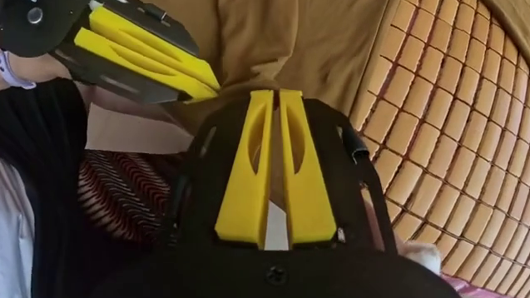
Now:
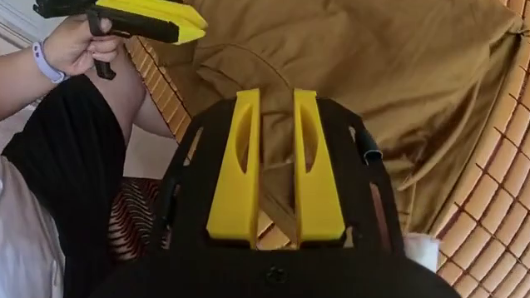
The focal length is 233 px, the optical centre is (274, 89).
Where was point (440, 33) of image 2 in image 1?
out of view
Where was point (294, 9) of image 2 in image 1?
out of view
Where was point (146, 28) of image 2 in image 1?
moved
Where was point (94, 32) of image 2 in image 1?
moved
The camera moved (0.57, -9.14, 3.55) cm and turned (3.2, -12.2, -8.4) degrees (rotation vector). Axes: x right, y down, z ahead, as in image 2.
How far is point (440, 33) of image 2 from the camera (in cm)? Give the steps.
Same point in image 1: out of view, so can't triangulate
Estimated depth: about 20.5 cm
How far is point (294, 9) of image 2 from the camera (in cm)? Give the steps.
Same point in image 1: out of view, so can't triangulate
Estimated depth: about 28.5 cm
